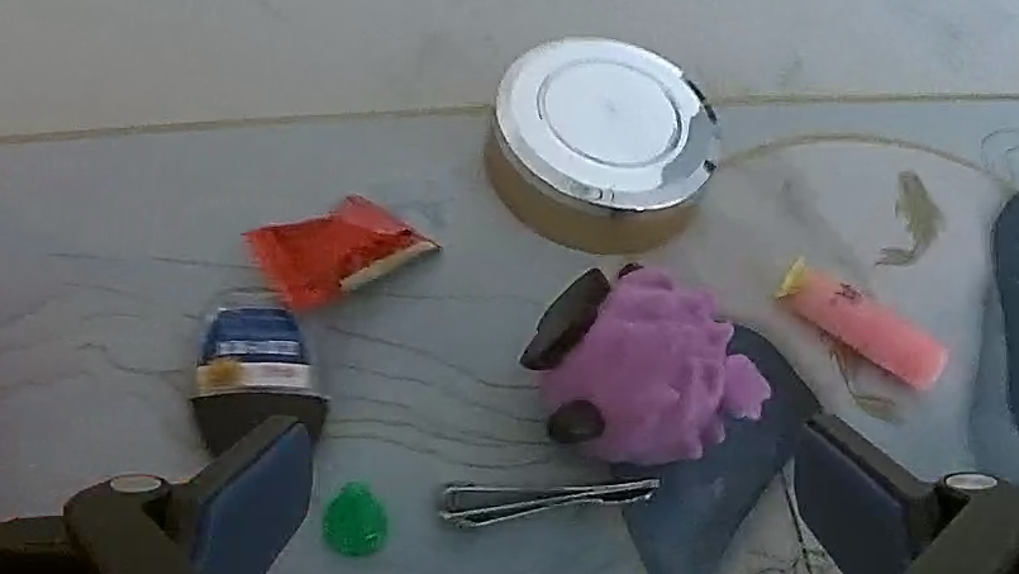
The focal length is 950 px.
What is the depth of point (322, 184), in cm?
29.8
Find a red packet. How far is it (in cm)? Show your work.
Position in the image: (314, 260)
Opposite edges: (329, 213), (359, 287)
Span in pixels = √((359 − 329)² + (287 − 213)²) = 80 px
Real span ≈ 2.3 cm
Depth = focal length × real span / span in pixels = 950 × 2.3 / 80 = 27.3 cm
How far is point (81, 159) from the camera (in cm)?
28.4
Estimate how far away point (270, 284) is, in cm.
25.1
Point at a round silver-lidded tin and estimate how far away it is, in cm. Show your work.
Position in the image: (603, 141)
Opposite edges: (493, 123), (713, 169)
Span in pixels = √((713 − 493)² + (169 − 123)²) = 225 px
Real span ≈ 7.2 cm
Depth = focal length × real span / span in pixels = 950 × 7.2 / 225 = 30.4 cm
